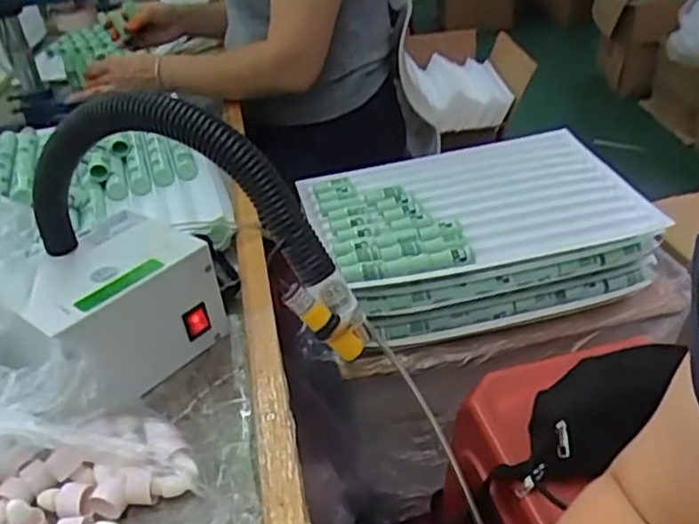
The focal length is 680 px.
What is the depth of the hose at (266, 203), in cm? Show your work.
Edge pixels: (32, 186), (357, 302)
Physical size ≈ 25.9 cm
Apparent size = √((357 - 32)² + (302 - 186)²) = 345 px
Distance = focal length · physical size / apparent size = 680 · 25.9 / 345 = 51.0 cm
